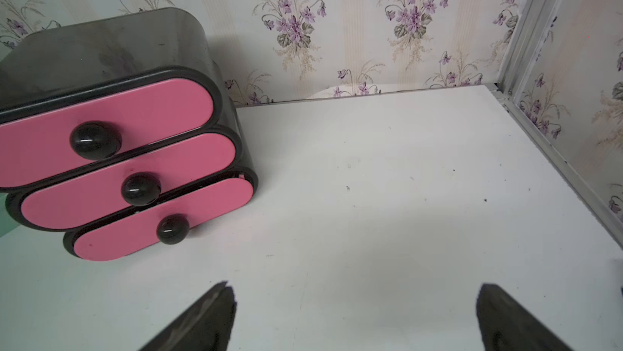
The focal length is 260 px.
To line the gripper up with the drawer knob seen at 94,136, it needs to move 203 millimetres to the left.
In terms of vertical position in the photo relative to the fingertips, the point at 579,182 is further up.
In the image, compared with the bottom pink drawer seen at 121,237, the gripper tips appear lower.
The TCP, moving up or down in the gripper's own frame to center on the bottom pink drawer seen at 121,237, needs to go 116 millimetres down.
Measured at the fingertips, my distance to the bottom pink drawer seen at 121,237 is 314 millimetres.
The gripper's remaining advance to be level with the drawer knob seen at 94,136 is 120 millimetres.
